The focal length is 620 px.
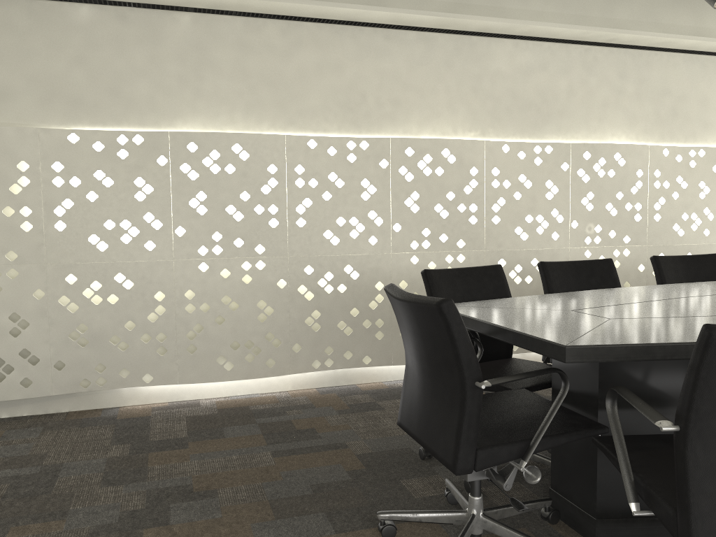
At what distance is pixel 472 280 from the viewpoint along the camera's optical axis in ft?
8.27

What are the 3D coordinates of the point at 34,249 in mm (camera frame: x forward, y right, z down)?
(2997, -1563, -93)

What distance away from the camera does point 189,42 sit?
3.19m

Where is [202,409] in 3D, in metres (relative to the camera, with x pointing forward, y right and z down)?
(3.16, -0.79, 0.72)

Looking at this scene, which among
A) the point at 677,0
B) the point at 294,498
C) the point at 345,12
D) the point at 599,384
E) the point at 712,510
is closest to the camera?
the point at 712,510

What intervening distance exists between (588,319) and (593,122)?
256 cm

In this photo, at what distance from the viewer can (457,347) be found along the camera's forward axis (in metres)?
1.52

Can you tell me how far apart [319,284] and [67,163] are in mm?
1400

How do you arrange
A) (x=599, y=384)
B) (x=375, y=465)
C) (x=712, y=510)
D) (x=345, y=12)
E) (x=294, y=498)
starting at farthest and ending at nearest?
(x=345, y=12)
(x=375, y=465)
(x=294, y=498)
(x=599, y=384)
(x=712, y=510)

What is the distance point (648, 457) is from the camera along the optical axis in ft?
4.77

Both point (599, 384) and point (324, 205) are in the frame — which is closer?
point (599, 384)

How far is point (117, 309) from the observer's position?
312cm

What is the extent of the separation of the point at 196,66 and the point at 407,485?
90.9 inches

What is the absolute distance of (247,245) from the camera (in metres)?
3.31

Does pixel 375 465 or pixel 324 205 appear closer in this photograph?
pixel 375 465

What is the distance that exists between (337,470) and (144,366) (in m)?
1.34

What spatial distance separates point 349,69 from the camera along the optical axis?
3.45m

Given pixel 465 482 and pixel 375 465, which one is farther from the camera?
pixel 375 465

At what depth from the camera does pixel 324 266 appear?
3409 millimetres

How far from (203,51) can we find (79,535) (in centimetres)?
235

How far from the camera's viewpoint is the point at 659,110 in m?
4.09

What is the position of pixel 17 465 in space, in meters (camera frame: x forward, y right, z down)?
(2.45, -1.35, 0.78)

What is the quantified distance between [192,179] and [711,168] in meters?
3.39
